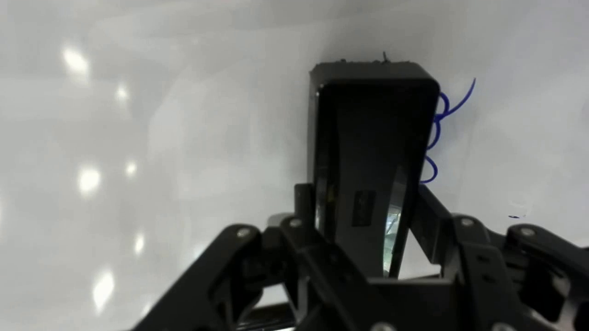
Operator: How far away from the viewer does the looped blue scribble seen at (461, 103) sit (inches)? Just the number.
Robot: 7.0
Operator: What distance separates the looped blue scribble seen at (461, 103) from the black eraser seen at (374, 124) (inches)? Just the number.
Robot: 2.8
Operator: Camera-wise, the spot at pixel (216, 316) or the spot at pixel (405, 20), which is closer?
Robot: spot at pixel (216, 316)
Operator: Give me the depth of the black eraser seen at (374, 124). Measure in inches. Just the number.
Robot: 5.4
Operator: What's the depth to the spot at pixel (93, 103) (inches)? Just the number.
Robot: 5.5
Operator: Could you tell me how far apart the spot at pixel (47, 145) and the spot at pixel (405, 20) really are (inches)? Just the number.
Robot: 6.5
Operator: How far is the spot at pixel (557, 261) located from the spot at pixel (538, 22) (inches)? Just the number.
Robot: 4.9
